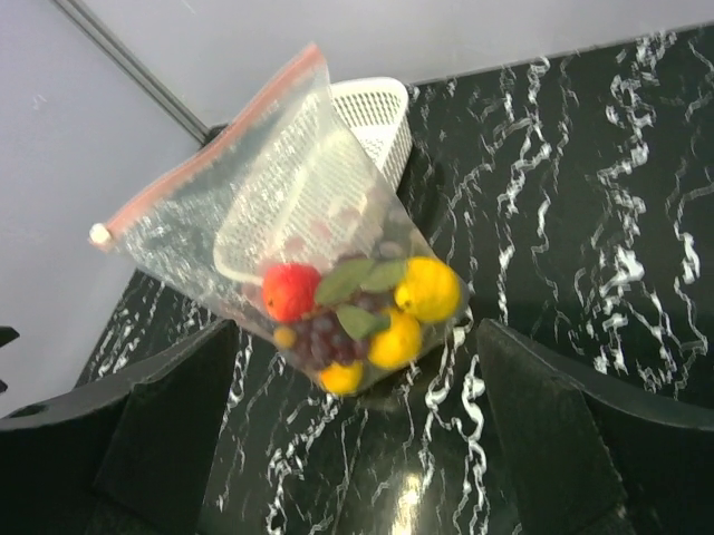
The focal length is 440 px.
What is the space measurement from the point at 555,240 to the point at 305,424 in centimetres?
36.6

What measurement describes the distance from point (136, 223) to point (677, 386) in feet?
1.61

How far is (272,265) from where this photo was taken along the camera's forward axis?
40.0cm

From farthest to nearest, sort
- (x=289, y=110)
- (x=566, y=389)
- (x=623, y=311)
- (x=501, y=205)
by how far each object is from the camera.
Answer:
(x=501, y=205) > (x=623, y=311) > (x=289, y=110) > (x=566, y=389)

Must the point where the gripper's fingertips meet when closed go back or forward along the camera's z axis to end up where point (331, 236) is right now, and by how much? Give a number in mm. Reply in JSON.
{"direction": "forward", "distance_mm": 253}

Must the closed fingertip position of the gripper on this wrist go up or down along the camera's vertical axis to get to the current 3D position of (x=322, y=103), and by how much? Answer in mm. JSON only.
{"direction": "up", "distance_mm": 154}

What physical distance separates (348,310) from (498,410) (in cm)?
30.7

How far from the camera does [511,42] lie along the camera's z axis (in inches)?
25.33

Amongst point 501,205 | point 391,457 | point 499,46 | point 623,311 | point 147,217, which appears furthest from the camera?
point 499,46

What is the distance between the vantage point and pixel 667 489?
0.194 feet

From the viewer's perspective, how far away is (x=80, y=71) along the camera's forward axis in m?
0.81

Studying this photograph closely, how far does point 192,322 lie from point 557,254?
0.55 metres

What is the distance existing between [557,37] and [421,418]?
0.56 metres

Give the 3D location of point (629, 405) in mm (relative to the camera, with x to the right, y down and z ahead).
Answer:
(48, 24, 77)

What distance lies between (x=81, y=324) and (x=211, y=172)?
0.66 meters

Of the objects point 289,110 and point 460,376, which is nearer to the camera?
point 289,110

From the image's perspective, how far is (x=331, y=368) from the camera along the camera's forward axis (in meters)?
0.46

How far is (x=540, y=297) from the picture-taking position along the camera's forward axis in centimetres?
47.4

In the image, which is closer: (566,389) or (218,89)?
(566,389)

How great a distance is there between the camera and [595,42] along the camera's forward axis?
60.7 centimetres

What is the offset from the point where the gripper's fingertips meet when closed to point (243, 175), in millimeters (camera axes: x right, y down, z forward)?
(-97, -100, 216)

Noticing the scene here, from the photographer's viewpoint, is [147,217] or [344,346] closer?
[147,217]

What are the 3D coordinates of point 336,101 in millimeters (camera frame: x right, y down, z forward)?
(-41, -278, 710)

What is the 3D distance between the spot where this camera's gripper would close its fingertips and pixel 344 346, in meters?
0.30

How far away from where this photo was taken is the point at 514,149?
0.58 metres

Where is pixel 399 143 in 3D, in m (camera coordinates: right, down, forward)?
(0.053, -0.177, 0.598)

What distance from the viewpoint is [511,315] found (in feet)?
1.57
